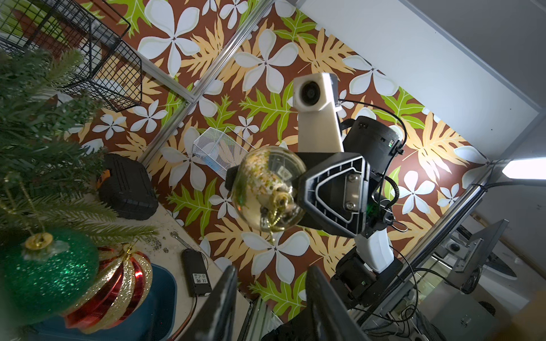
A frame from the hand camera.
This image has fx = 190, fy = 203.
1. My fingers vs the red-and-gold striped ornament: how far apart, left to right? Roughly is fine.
The off-center distance of the red-and-gold striped ornament from the gripper centerline is 0.14 m to the left.
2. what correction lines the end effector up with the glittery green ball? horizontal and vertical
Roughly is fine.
The lateral and vertical move bringing the gripper in line with the glittery green ball is 0.15 m to the left and 0.03 m down.
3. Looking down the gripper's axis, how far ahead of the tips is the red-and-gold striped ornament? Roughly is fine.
The forward distance from the fingertips along the gripper's axis to the red-and-gold striped ornament is 0.05 m.
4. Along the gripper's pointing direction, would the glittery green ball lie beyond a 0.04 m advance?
Nope
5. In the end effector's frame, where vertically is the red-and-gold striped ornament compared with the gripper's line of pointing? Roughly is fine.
In the end effector frame, the vertical misalignment between the approach axis and the red-and-gold striped ornament is 0.09 m down.
